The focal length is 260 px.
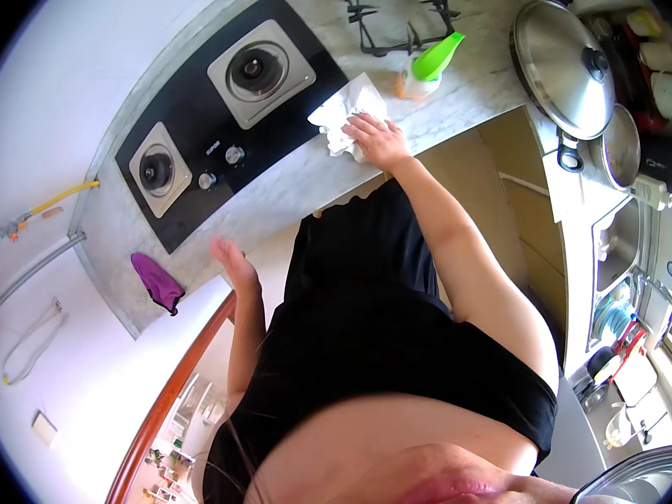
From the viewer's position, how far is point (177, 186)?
1.989 ft

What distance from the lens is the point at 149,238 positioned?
71.4 centimetres

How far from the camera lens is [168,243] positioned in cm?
176.6

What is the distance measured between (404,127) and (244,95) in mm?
378

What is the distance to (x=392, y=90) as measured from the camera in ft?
1.554

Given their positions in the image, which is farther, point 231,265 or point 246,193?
point 246,193

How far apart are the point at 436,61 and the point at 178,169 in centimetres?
65.4

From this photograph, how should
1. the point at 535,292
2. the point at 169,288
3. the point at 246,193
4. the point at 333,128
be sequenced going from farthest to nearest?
1. the point at 535,292
2. the point at 169,288
3. the point at 246,193
4. the point at 333,128

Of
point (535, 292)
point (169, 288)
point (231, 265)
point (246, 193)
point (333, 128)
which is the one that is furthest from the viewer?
point (535, 292)

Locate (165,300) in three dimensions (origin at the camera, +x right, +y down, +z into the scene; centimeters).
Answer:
(-63.1, 17.2, 78.4)

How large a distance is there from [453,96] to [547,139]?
0.285 metres

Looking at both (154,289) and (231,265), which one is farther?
(154,289)

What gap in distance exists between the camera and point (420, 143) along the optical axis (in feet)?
1.681

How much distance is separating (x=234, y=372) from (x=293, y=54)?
67.0cm

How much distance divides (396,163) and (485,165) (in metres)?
1.129

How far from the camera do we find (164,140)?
55.1cm

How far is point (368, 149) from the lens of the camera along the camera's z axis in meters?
0.504

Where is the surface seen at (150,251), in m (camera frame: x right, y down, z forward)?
(-0.659, -0.009, 0.740)

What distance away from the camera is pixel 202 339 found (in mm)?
1283

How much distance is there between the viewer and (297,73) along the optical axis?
0.465 m

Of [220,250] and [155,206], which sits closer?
[220,250]

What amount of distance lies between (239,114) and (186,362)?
1.300m

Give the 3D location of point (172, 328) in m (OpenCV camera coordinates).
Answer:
(-1.310, 0.595, 1.681)
